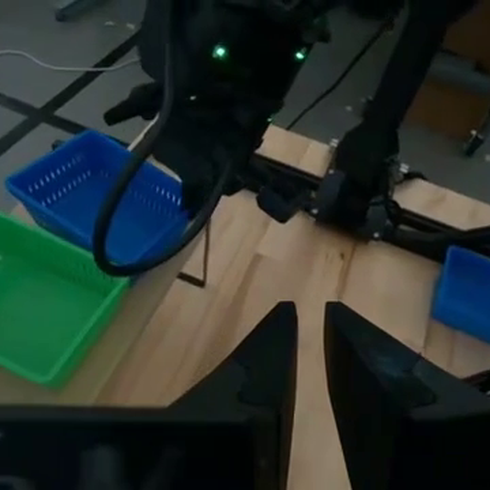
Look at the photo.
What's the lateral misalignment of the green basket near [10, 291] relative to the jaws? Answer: Left 265 millimetres.
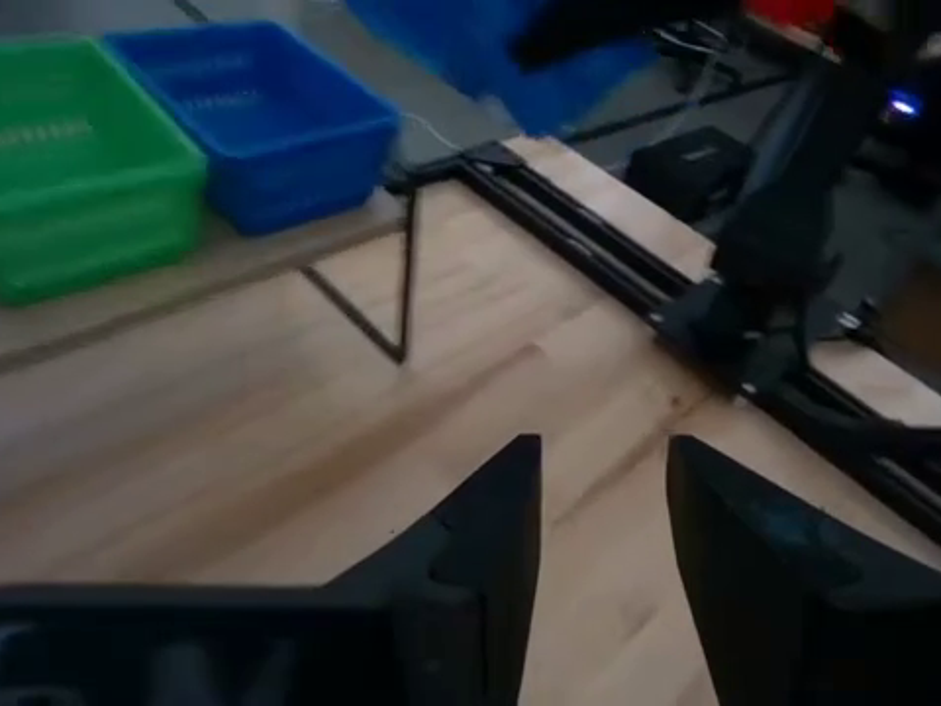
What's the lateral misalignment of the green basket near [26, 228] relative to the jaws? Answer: Left 247 millimetres.
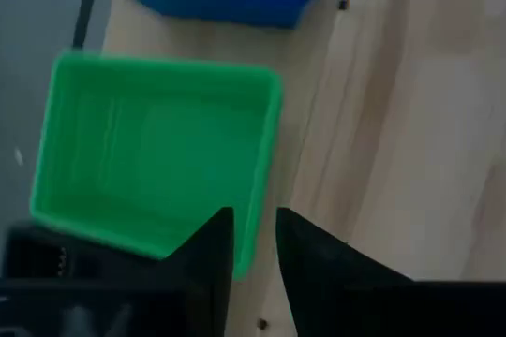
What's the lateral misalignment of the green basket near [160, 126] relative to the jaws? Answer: Left 66 millimetres.
